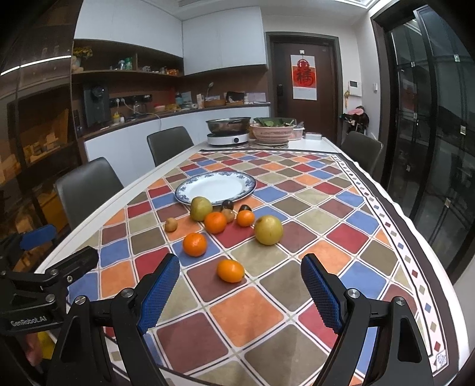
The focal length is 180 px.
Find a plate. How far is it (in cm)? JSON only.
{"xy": [218, 186], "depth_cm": 50.2}
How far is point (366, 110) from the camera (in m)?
1.625
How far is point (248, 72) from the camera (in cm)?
189.1
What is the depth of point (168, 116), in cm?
148.8
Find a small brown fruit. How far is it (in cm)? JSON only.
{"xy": [170, 224], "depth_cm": 33.5}
